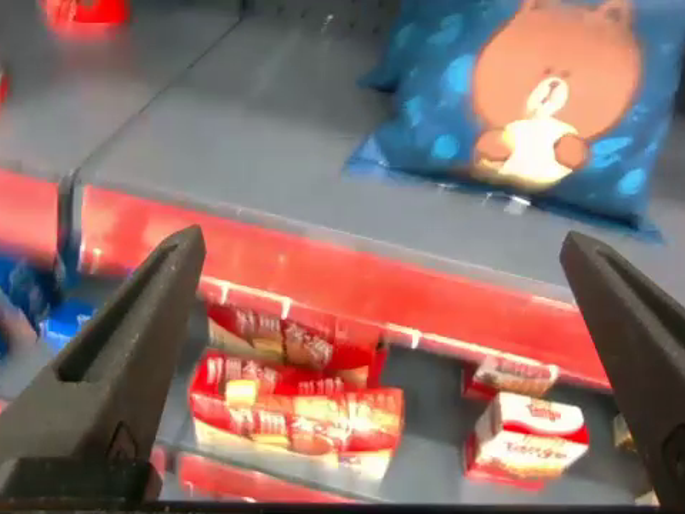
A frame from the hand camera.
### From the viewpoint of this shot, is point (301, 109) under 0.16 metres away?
No.

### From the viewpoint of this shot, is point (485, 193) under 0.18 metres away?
No.

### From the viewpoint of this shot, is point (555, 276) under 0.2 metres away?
No.

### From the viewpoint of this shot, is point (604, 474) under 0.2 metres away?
No.

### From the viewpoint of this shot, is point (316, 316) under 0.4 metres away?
Yes.

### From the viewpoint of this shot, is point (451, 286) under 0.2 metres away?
No.

